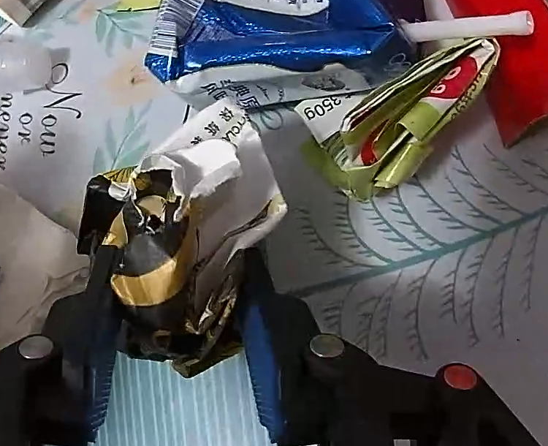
(1) From this vantage point, how far off is the point at 399,244?
Solution: around 15.3 cm
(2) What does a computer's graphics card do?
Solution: It processes and renders the images that are shown on the screen.
(3) how much further is the point at 163,392 than the crumpled black-and-gold wrapper at 180,273 from the cam
Solution: around 5.7 cm
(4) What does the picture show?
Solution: A gripper's dark fingers are around a crumpled wrapper on a leaf-patterned surface, with other wrappers and a white stick nearby.
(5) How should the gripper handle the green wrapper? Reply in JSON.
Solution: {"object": "green wrapper", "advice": "Pinch it gently by its folded body and lift slowly, since it is light and thin."}
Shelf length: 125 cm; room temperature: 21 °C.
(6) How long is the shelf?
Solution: 125 cm
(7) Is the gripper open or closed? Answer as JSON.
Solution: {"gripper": "open", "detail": "the fingers are apart, with a crumpled wrapper between them"}
